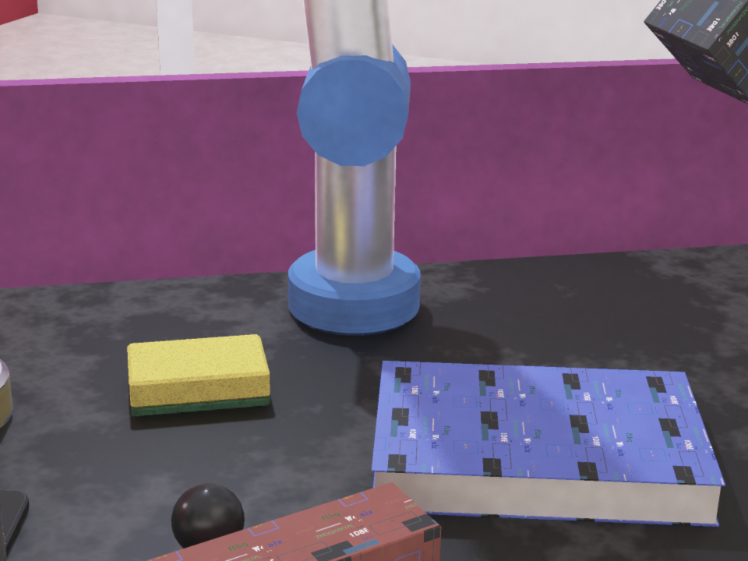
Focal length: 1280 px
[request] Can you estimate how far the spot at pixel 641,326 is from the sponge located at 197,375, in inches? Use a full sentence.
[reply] Between the sponge located at 197,375 and the spot at pixel 641,326, the distance is 13.8 inches.
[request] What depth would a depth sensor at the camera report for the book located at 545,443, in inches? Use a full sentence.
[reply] The camera's distance to the book located at 545,443 comes out to 30.0 inches.
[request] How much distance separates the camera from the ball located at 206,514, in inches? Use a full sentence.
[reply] The camera's distance to the ball located at 206,514 comes out to 26.8 inches.
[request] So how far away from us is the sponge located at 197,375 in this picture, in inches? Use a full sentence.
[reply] The sponge located at 197,375 lies at roughly 33.1 inches from the camera.
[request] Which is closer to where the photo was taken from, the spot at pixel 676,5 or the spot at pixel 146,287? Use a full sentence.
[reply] Between the spot at pixel 676,5 and the spot at pixel 146,287, the one closer to the camera is the spot at pixel 676,5.
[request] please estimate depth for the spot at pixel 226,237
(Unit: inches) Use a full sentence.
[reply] The spot at pixel 226,237 is at a depth of 48.3 inches.
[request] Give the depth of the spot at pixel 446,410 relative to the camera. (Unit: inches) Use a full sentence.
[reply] From where the picture was taken, the spot at pixel 446,410 is about 31.4 inches away.
